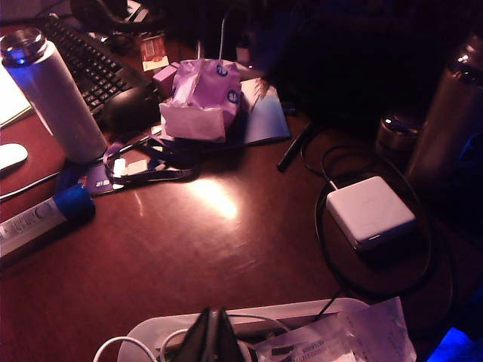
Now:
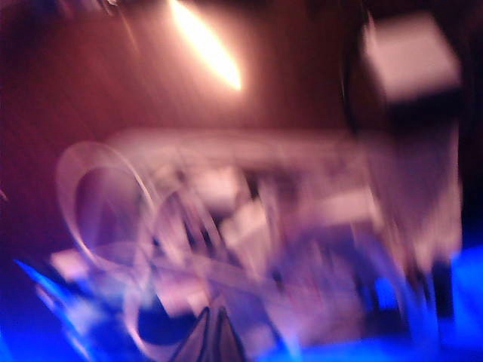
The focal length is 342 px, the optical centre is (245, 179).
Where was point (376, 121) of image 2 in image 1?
[352, 263]
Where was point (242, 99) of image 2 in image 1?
[235, 256]
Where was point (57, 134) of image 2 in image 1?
[76, 309]
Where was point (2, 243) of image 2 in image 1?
out of view
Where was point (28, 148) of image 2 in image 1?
[50, 325]
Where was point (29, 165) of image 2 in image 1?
[50, 342]
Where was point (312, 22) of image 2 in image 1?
[285, 183]
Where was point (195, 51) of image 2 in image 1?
[193, 218]
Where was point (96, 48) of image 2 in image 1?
[111, 226]
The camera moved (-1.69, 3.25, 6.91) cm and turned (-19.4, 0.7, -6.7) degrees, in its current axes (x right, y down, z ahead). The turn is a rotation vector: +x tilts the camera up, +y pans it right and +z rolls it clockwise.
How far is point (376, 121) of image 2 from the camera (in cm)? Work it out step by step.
Same point in image 1: (352, 263)
Lens distortion: small
Corrected for the turn = (352, 263) rotated by (19.4, -0.7, 6.7) degrees = (341, 157)
Shift in y = 157 - 121 = 36 px
Pixels from centre = 157 - 179 = -22 px
Depth = (focal length * move down - pixels from centre * move ahead) / shift = (342 * 3.25 - (-22) * 6.91) / 36 = (1111.5 - (-152.02)) / 36 = 1263.52 / 36 = 35.1 cm
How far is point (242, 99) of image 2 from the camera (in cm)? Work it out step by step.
Same point in image 1: (235, 256)
Lens distortion: small
Corrected for the turn = (235, 256) rotated by (19.4, -0.7, 6.7) degrees = (229, 137)
Shift in y = 137 - 99 = 38 px
Pixels from centre = 137 - 179 = -42 px
Depth = (focal length * move down - pixels from centre * move ahead) / shift = (342 * 3.25 - (-42) * 6.91) / 38 = (1111.5 - (-290.22)) / 38 = 1401.72 / 38 = 36.9 cm
